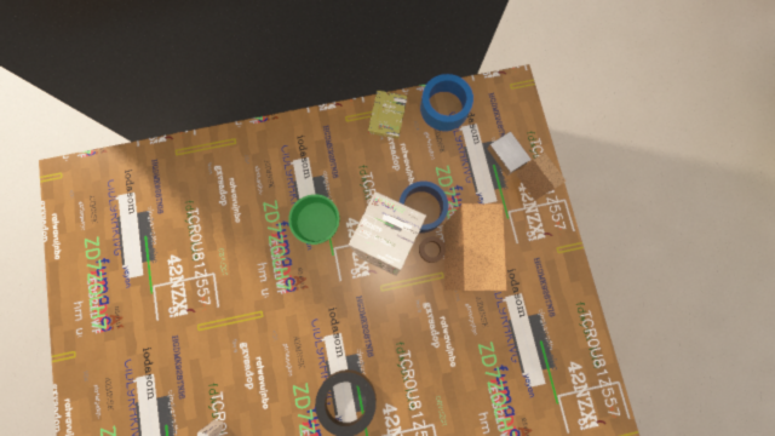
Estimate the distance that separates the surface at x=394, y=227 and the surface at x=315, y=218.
About 30 centimeters.
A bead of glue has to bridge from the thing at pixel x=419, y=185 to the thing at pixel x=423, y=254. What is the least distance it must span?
About 1 centimeter.
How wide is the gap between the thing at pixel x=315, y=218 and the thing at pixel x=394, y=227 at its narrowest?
About 6 centimeters.
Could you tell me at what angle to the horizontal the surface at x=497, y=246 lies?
About 0°.
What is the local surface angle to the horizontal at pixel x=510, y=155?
About 0°.
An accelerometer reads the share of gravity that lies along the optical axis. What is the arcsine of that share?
About 80°.
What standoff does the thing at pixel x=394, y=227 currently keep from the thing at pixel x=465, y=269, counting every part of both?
About 6 centimeters.
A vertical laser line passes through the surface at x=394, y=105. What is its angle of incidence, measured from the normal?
About 0°.
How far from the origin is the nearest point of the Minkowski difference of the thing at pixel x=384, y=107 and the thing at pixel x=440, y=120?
About 3 centimeters.
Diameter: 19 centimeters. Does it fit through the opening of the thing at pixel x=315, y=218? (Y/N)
N.
